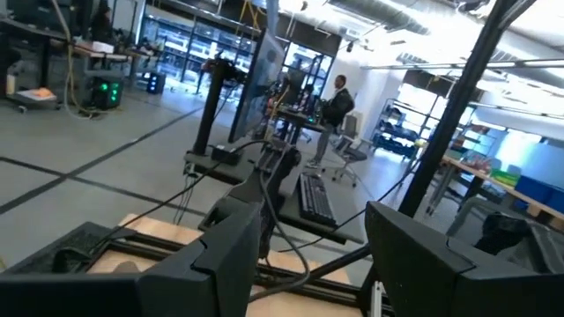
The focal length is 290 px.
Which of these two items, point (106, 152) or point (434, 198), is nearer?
point (106, 152)

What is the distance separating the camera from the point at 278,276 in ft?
2.707

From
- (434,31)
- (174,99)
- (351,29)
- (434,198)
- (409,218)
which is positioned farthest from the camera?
(174,99)

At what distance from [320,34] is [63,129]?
4260mm

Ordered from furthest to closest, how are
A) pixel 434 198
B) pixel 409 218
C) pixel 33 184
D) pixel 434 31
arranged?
pixel 434 198
pixel 434 31
pixel 33 184
pixel 409 218

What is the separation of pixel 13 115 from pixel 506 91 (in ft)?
22.514

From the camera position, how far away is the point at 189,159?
3.754ft

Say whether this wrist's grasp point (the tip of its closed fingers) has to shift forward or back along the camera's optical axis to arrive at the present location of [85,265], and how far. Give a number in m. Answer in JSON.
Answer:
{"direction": "forward", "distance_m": 0.540}

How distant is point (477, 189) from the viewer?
4079mm

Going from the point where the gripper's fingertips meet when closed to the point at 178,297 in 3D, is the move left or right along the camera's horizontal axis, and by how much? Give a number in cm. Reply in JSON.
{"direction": "left", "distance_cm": 2.7}

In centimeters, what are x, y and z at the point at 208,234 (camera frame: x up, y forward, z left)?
(-2.0, 7.7, 2.0)

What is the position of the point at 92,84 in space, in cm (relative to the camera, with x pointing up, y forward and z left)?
(115.7, 427.1, 289.1)

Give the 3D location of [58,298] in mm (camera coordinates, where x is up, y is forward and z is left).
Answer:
(-17, 36, 28)

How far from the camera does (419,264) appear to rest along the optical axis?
70mm

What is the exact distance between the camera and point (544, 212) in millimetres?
2976

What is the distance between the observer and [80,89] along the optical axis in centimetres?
409.0

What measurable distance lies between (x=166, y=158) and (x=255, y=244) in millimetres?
3717

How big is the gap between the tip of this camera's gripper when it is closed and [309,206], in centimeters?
106.5

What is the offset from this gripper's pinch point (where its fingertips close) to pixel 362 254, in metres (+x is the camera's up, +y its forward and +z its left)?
(-0.239, 0.676, -0.206)

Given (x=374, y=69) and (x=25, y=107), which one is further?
(x=374, y=69)

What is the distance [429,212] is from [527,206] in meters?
1.341

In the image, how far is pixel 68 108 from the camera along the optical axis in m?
3.870

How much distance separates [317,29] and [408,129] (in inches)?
97.57

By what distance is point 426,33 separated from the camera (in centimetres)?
409.4

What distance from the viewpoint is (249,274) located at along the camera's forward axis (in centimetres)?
9.0

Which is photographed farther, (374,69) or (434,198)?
(374,69)

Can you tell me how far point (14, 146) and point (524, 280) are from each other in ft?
11.931
